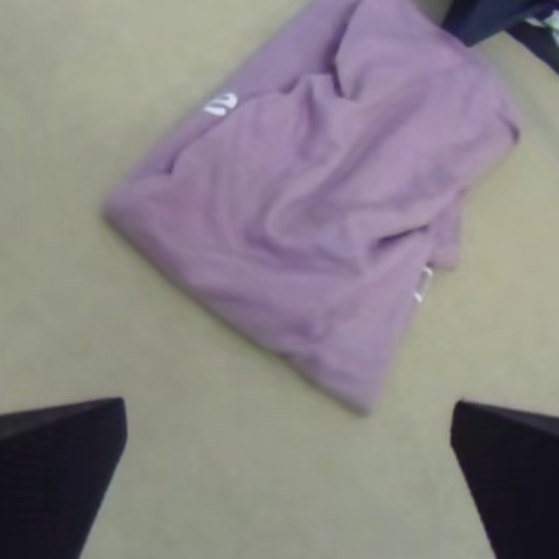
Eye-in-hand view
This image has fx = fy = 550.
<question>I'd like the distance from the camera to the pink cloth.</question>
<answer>Somewhere near 12.0 inches.</answer>
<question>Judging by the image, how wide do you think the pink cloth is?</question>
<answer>It measures about 7.3 inches.</answer>
